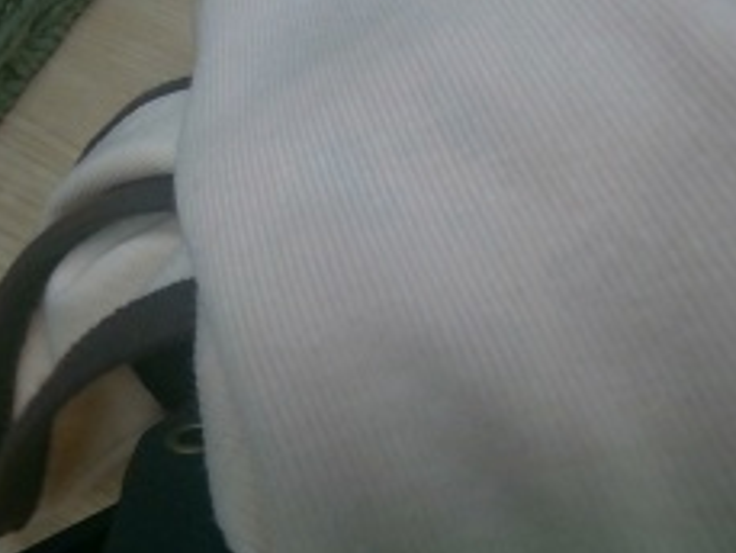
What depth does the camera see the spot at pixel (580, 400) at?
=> roughly 6 cm
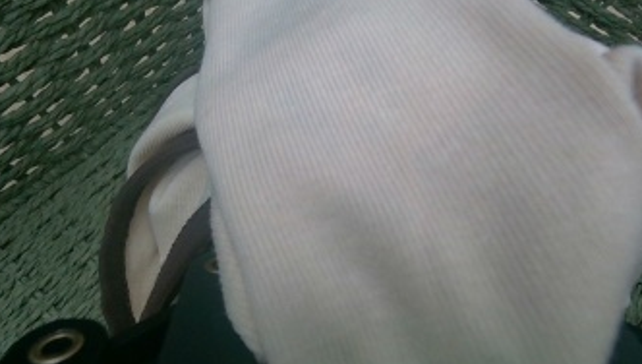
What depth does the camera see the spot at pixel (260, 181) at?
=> roughly 6 cm
